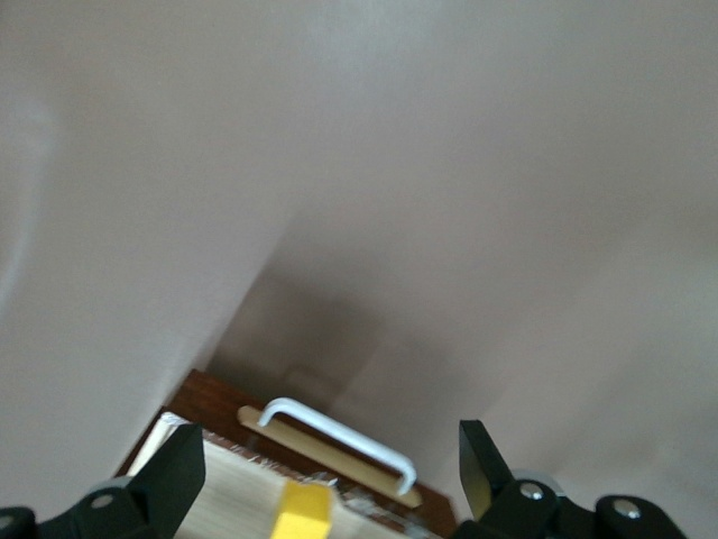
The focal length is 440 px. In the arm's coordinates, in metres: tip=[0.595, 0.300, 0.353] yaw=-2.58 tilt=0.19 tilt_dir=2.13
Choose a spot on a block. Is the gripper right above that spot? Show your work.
Block: at (304, 511)
Going straight down, the gripper lands at: (348, 229)
Error right in the picture ≈ -0.045 m
Error up in the picture ≈ -0.244 m
Picture right, in the arm's axes = (cos(yaw), sin(yaw)) = (cos(-2.58), sin(-2.58)) = (-0.846, -0.533)
Picture up, in the arm's axes = (-sin(yaw), cos(yaw)) = (0.533, -0.846)
Move = error right * picture right + error up * picture up = -0.045 * (-0.846, -0.533) + (-0.244) * (0.533, -0.846) = (-0.092, 0.230) m
Goal = tip + move = (0.595, 0.300) + (-0.092, 0.230) = (0.503, 0.530) m
Distance to move = sqrt((-0.092)^2 + 0.230^2) = 0.248 m
Lined up (within 0.02 m)? 0.248 >= 0.02, so no
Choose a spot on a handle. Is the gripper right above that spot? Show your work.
Handle: at (338, 436)
Going straight down, the gripper lands at: (348, 229)
Error right in the picture ≈ -0.010 m
Error up in the picture ≈ -0.168 m
Picture right, in the arm's axes = (cos(yaw), sin(yaw)) = (cos(-2.58), sin(-2.58)) = (-0.846, -0.533)
Picture up, in the arm's axes = (-sin(yaw), cos(yaw)) = (0.533, -0.846)
Move = error right * picture right + error up * picture up = -0.010 * (-0.846, -0.533) + (-0.168) * (0.533, -0.846) = (-0.081, 0.147) m
Goal = tip + move = (0.595, 0.300) + (-0.081, 0.147) = (0.514, 0.447) m
Distance to move = sqrt((-0.081)^2 + 0.147^2) = 0.168 m
Lined up (within 0.02 m)? 0.168 >= 0.02, so no
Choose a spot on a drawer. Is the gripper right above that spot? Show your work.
Drawer: at (219, 494)
Going straight down, the gripper lands at: (348, 229)
Error right in the picture ≈ -0.140 m
Error up in the picture ≈ -0.259 m
Picture right, in the arm's axes = (cos(yaw), sin(yaw)) = (cos(-2.58), sin(-2.58)) = (-0.846, -0.533)
Picture up, in the arm's axes = (-sin(yaw), cos(yaw)) = (0.533, -0.846)
Move = error right * picture right + error up * picture up = -0.140 * (-0.846, -0.533) + (-0.259) * (0.533, -0.846) = (-0.020, 0.294) m
Goal = tip + move = (0.595, 0.300) + (-0.020, 0.294) = (0.575, 0.594) m
Distance to move = sqrt((-0.020)^2 + 0.294^2) = 0.295 m
Lined up (within 0.02 m)? 0.295 >= 0.02, so no
